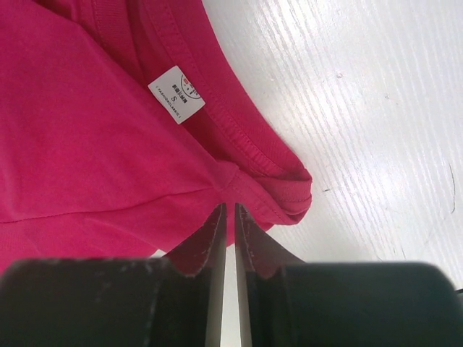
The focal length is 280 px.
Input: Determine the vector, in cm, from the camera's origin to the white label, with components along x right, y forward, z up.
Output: (-3.3, 14.6, 4.4)
